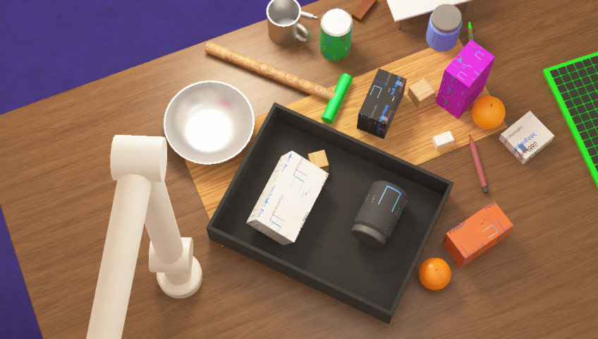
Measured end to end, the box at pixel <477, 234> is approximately 0.13 metres.
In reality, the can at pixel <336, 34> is 0.06 metres wide.
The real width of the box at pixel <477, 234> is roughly 0.07 metres.
